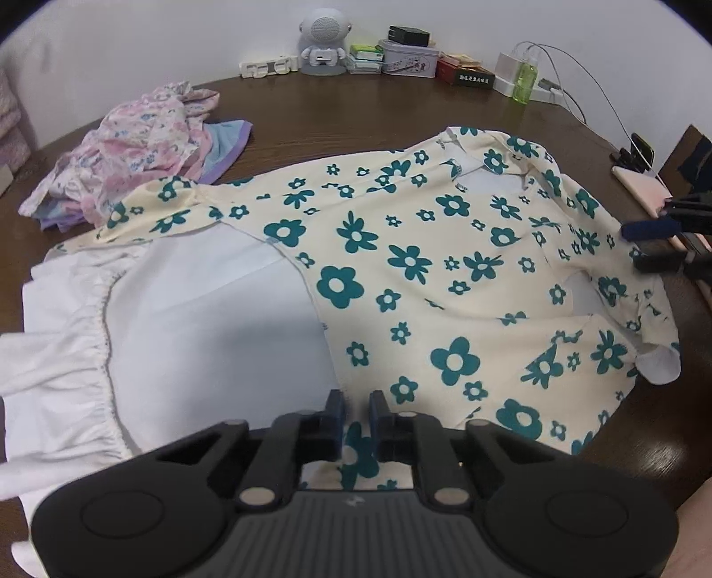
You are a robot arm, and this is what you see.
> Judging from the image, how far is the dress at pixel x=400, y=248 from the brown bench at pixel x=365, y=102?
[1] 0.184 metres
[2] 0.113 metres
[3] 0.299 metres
[3] 0.299 metres
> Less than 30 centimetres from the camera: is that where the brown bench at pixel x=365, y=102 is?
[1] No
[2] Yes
[1] No
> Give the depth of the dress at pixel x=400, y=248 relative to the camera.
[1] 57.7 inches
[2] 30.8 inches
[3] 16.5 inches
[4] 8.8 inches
[4] 8.8 inches
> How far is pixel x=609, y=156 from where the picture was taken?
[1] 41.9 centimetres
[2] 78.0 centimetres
[1] 41.9 centimetres
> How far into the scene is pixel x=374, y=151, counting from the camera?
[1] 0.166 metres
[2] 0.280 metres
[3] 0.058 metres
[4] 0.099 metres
[2] 0.280 metres
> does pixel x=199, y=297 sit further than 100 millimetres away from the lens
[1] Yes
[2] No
[1] Yes
